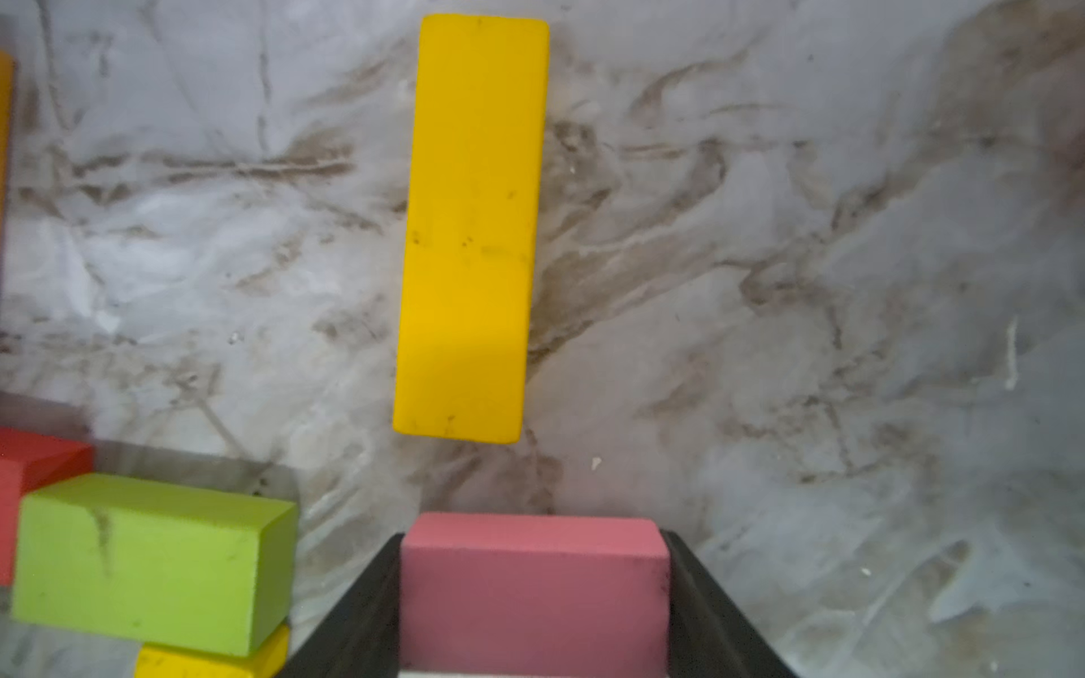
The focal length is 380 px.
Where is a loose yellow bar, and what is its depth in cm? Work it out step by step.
Position in the image: (472, 227)
Edge pixels: (406, 223), (536, 233)
Span in the image = √((536 - 406)² + (233 - 223)²) = 130 px
Physical span ≈ 3.0 cm
Distance = focal length × physical span / span in the image = 380 × 3.0 / 130 = 8.8 cm
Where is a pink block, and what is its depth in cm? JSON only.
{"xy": [527, 563], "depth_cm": 8.0}
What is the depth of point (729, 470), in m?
0.101
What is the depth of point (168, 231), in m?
0.104
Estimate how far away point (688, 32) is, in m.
0.098
